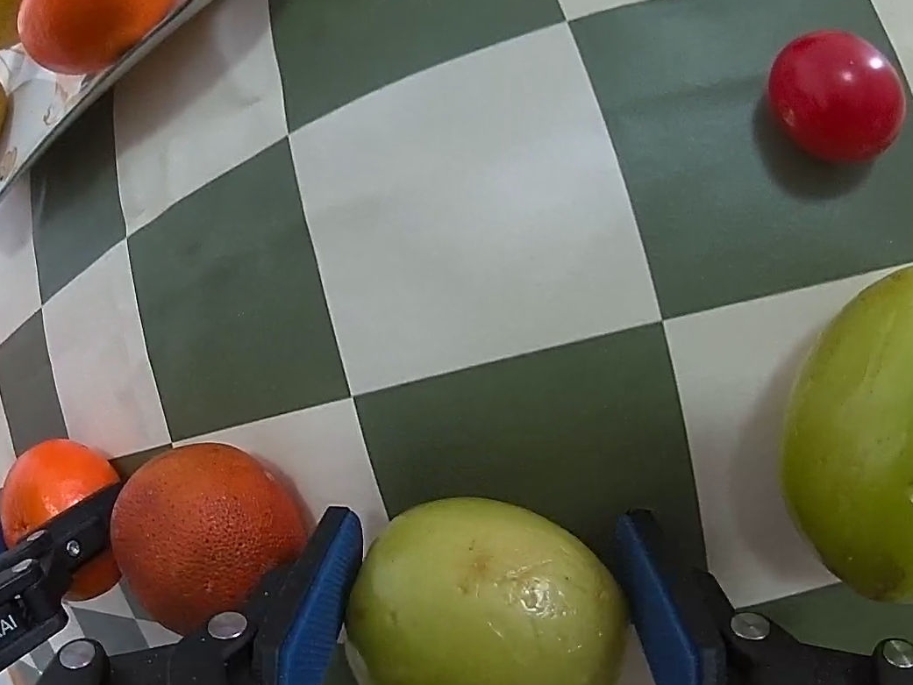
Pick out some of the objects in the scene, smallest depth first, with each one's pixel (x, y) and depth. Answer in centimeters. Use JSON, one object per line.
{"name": "red cherry tomato", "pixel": [834, 93], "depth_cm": 7.6}
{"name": "brown fruit", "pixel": [195, 530], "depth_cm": 10.0}

